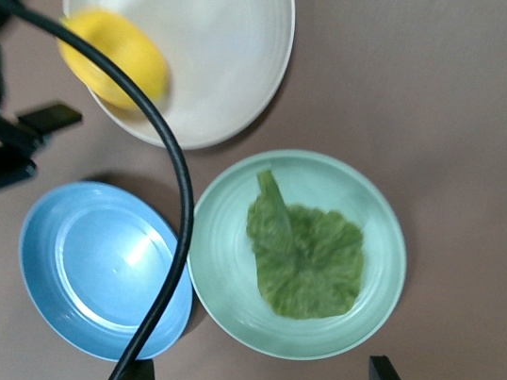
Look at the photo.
Query: From the end effector's own viewpoint, up or down to point at the crinkled dark green lettuce leaf near (307, 250)?
Result: up
Query: On which side, left or right, of the fingers is the crinkled dark green lettuce leaf near (307, 250)?
Result: right
Query: What forward distance along the gripper's axis separates the fingertips from the crinkled dark green lettuce leaf near (307, 250)? No need to be exact. Spell it out.
Result: sixteen centimetres
